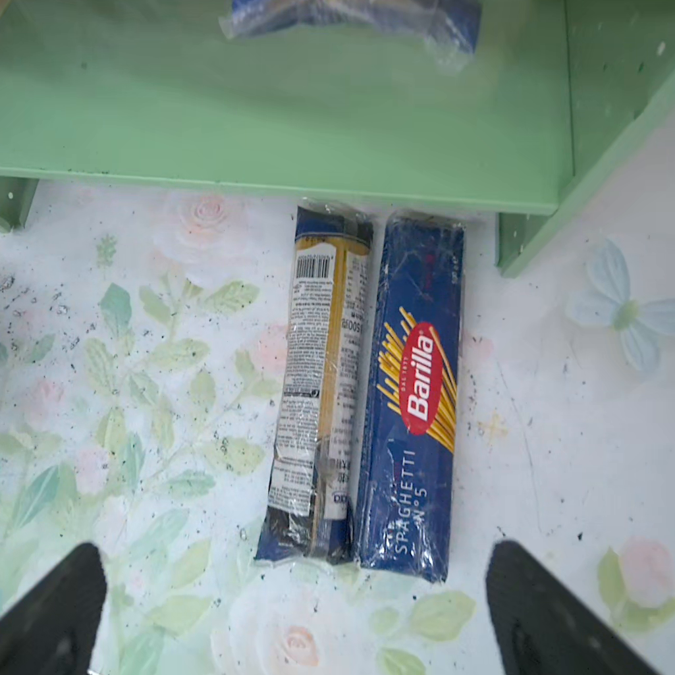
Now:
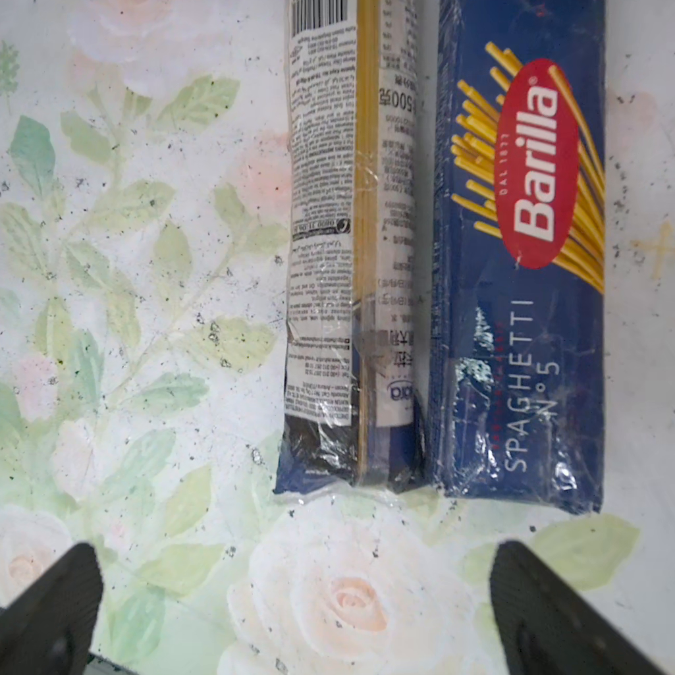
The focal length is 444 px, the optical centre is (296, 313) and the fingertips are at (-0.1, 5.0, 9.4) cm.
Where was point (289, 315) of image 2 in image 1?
[276, 441]
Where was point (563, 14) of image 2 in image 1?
[438, 301]
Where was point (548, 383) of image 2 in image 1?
[420, 501]
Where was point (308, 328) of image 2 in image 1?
[288, 452]
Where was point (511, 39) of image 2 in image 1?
[412, 307]
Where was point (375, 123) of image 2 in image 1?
[338, 337]
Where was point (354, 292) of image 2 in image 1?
[318, 433]
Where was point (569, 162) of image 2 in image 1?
[437, 378]
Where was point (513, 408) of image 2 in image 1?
[401, 514]
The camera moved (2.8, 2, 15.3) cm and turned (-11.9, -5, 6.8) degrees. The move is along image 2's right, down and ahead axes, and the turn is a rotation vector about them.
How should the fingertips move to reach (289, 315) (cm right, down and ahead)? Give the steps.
Same point in image 1: (276, 441)
Lens distortion: small
With the camera's turn undone = (276, 441) rotated by (11.9, 5, -6.8) degrees = (324, 345)
Disparity in x = 324 - 289 = 35 px
Pixels from centre = 324 - 296 = 28 px
Depth = (focal length × move right - pixels from centre × move ahead) / disparity = (444 × 2.8 - 28 × 15.3) / 35 = (1243.2 - 428.4) / 35 = 814.8 / 35 = 23.3 cm
Right of the camera = (x - centre x) × depth / focal length = (289 - 296) × 23.3 / 444 = -0.4 cm
Down from the camera = (y - centre y) × depth / focal length = (315 - 313) × 23.3 / 444 = 0.1 cm
Offset = (right, down, depth) - fingertips = (-0.4, 0.1, 23.3) - (-0.1, 5.0, 9.4) = (-0.3, -4.9, 13.9) cm
Would the fingertips close on that exact spot? no
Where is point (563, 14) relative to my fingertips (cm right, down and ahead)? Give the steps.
Same point in image 1: (438, 301)
Lens distortion: small, but non-square pixels can throw off triangulation
Depth ≈ 18.9 cm
Right of the camera ≈ 11.4 cm
Down from the camera ≈ -12.0 cm
Offset = (right, down, depth) - fingertips = (11.4, -12.0, 18.9) - (-0.1, 5.0, 9.4) = (11.5, -17.0, 9.5) cm
Would the fingertips close on that exact spot? no
